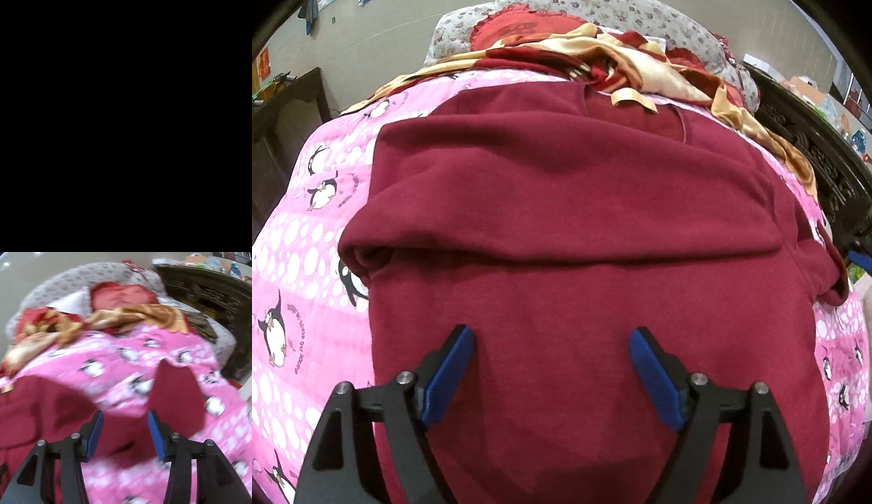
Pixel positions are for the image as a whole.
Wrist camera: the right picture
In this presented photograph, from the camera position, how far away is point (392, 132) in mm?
142

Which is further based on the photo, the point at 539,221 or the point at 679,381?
the point at 539,221

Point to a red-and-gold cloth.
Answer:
(600, 52)

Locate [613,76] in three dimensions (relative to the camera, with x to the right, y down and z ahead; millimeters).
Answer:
(63, -203, 219)

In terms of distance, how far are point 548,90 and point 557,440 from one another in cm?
25.7

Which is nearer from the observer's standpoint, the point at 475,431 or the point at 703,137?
the point at 475,431

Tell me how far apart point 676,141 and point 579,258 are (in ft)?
0.478

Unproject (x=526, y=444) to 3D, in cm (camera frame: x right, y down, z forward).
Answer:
(-1.6, 9.0, 8.5)

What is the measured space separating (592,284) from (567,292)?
14mm

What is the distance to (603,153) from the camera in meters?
0.168

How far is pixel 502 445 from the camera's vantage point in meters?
0.084

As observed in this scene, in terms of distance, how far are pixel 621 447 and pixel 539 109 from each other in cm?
24.0

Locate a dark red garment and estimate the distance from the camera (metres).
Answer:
(561, 217), 0.143 metres

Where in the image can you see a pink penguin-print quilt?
(299, 248)

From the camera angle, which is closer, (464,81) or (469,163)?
(469,163)

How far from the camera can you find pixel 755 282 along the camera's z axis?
0.138 metres

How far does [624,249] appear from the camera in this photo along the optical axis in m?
0.138

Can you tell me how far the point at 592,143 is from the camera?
16.8 centimetres

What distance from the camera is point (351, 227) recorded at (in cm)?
9.9

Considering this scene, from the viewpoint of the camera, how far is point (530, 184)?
152 millimetres
